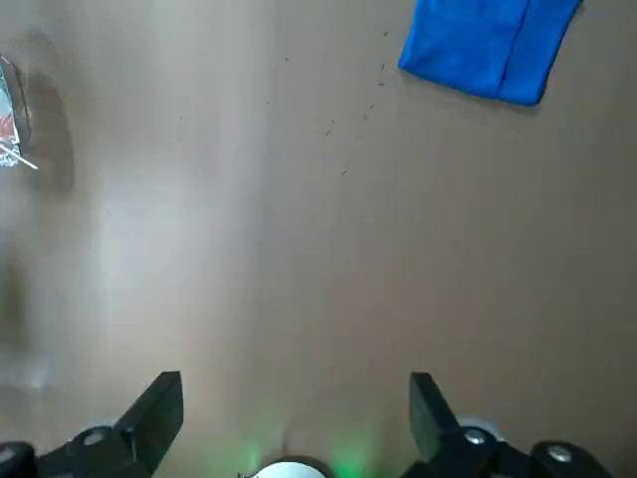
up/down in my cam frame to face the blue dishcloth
up
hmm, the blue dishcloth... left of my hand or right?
right
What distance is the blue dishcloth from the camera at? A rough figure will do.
0.44 m
